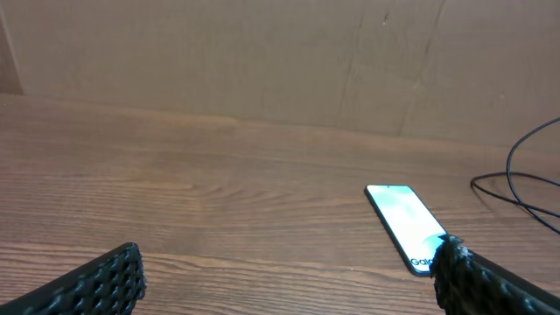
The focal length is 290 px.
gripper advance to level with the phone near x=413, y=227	21.5 centimeters
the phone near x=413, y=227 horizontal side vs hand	right
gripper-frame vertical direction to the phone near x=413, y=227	down
